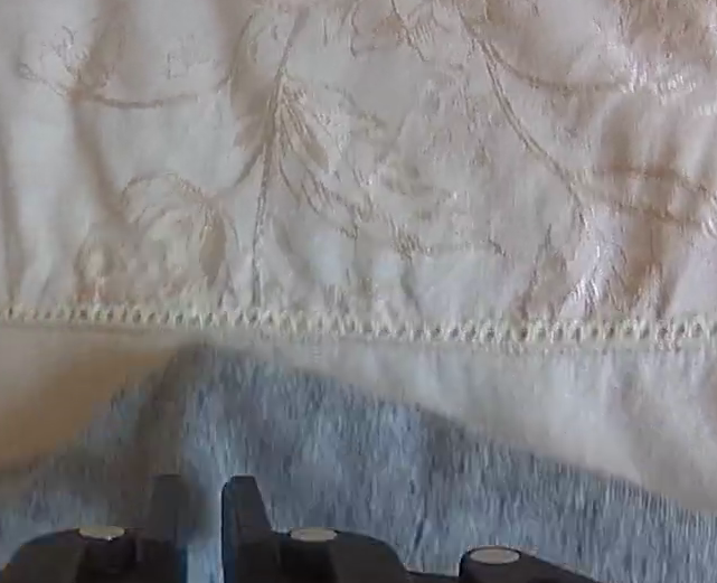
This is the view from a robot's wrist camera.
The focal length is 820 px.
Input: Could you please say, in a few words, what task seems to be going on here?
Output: Handling or arranging cloth
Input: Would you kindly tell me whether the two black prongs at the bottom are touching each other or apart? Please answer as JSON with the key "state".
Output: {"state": "apart"}
Input: What depth would a depth sensor at the camera report for the spot at pixel (95,9)? Report lengths in cm.
Output: 29.2 centimetres
Input: What's the range from the camera to the spot near (614,527)? Report lengths in cm.
Output: 16.2 centimetres
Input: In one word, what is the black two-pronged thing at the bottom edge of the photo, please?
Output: Gripper
Input: Can you estimate how far the spot near (293,7) is from the spot near (614,527)? Report lengths in cm.
Output: 19.3 centimetres
